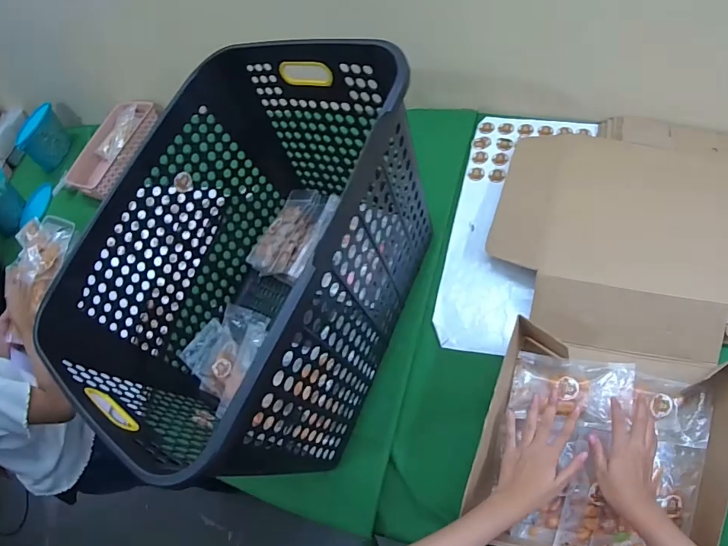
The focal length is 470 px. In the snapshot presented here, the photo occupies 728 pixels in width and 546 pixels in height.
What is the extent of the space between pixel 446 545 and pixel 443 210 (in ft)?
1.84

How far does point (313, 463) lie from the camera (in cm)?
66.5

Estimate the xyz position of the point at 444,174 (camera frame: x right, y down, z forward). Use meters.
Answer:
(0.150, -0.185, 0.858)

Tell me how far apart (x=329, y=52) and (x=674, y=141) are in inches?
24.96

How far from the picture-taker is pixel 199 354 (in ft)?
2.65

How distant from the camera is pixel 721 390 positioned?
1.640 feet

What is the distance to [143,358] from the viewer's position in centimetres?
73.0

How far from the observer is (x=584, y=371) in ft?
1.94

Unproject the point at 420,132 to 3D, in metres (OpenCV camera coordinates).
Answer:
(0.112, -0.288, 0.931)

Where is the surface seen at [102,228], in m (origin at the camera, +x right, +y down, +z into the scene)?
(-0.420, -0.053, 0.649)

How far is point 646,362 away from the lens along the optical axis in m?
0.57

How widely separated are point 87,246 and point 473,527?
2.150 feet

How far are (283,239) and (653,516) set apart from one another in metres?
0.71

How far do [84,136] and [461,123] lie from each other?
1.50m

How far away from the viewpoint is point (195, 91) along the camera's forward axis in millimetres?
716

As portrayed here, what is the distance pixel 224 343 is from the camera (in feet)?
2.72

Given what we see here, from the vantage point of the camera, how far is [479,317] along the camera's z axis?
709 mm

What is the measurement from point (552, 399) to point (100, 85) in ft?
5.72
